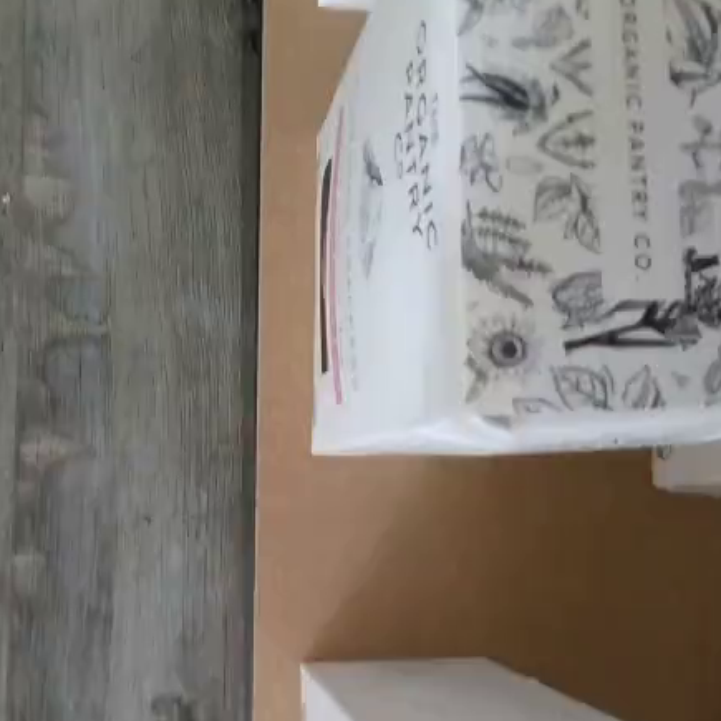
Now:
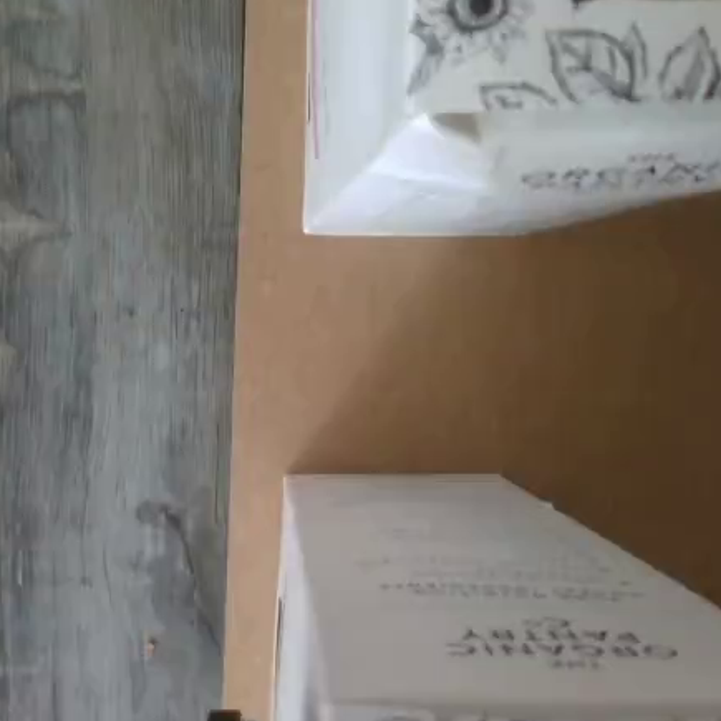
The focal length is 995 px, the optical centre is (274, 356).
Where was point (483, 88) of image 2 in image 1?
[514, 401]
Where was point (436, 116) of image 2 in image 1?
[484, 416]
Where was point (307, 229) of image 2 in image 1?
[314, 451]
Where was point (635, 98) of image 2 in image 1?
[609, 408]
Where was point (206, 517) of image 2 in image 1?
[215, 707]
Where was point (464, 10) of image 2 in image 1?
[499, 354]
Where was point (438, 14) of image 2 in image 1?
[482, 355]
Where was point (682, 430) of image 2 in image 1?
[627, 612]
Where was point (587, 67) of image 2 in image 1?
[577, 389]
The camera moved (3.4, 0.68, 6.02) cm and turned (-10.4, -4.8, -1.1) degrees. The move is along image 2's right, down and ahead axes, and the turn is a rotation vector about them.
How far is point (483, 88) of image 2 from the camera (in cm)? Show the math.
Same point in image 1: (514, 401)
Lens distortion: small
With the camera's turn undone = (514, 401) rotated by (10.4, 4.8, 1.1) degrees = (608, 224)
Disparity in y = 224 − 88 = 136 px
Pixels from centre = 224 − 356 = -132 px
Depth = (focal length × move down − pixels from centre × move ahead) / disparity = (995 × 0.68 − (-132) × 6.02) / 136 = (676.6 − (-794.64)) / 136 = 1471.24 / 136 = 10.8 cm
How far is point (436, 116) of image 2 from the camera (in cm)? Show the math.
Same point in image 1: (484, 416)
Lens distortion: small
With the camera's turn undone = (484, 416) rotated by (10.4, 4.8, 1.1) degrees = (575, 239)
Disparity in x = 575 − 436 = 139 px
Pixels from centre = 575 − 274 = 301 px
Depth = (focal length × move right − pixels from centre × move ahead) / disparity = (995 × 3.4 − 301 × 6.02) / 139 = (3383 − 1812.02) / 139 = 1570.98 / 139 = 11.3 cm
